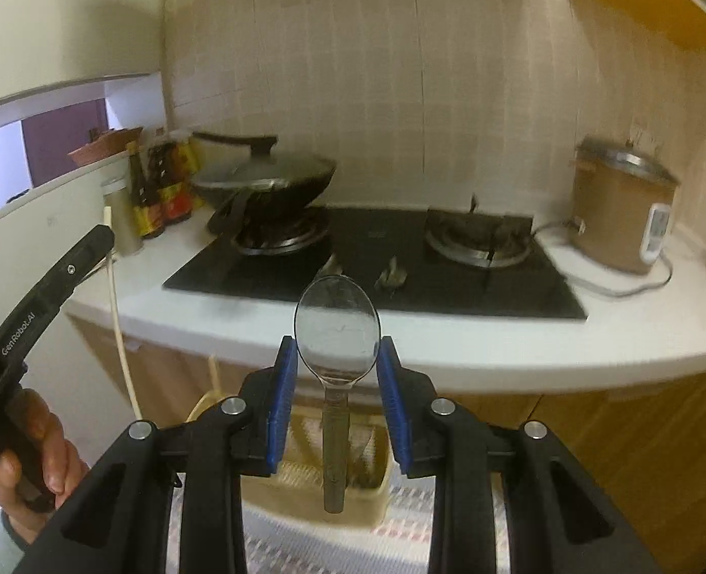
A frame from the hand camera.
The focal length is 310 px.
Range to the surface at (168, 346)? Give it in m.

0.484 m

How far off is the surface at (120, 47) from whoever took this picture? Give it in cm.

51.1 cm

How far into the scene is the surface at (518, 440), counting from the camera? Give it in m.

0.064 m

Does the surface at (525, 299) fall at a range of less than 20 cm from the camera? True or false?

false

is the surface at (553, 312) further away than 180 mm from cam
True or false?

true

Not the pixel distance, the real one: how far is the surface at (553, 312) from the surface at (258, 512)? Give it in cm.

48.1 cm

